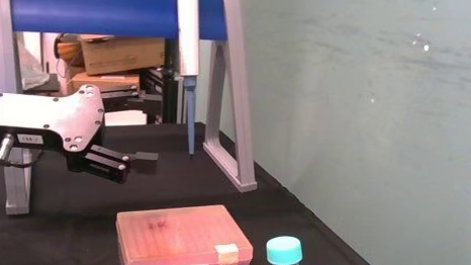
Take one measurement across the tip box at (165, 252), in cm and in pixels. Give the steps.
True size ≈ 12.1 cm
Edge pixels: (121, 261), (247, 238)
Size in the image = √((247 − 121)² + (261 − 238)²) = 128 px
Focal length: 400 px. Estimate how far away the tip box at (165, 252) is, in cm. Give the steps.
Depth = focal length × true size / size in the image = 400 × 12.1 / 128 = 37.8 cm
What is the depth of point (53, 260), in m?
0.41
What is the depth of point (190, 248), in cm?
36.1
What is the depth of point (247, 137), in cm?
55.9
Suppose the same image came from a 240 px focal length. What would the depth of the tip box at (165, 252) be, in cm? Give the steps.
Depth = focal length × true size / size in the image = 240 × 12.1 / 128 = 22.7 cm
